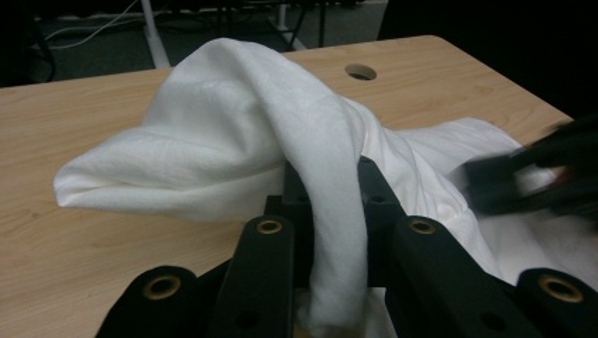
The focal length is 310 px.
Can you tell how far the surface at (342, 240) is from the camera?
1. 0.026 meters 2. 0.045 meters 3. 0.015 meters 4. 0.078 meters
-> 4.
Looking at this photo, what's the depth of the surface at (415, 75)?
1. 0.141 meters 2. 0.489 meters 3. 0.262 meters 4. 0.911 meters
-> 2.
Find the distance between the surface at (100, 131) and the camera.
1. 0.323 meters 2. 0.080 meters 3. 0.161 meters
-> 1.
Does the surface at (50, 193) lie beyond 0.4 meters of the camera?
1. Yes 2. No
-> 2.
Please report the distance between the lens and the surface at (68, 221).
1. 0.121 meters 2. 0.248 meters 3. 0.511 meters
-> 2.
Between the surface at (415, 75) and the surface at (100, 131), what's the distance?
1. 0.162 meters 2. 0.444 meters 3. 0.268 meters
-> 2.
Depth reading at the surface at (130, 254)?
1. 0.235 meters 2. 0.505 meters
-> 1.
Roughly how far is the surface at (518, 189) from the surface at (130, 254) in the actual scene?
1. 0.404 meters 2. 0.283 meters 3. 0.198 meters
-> 2.
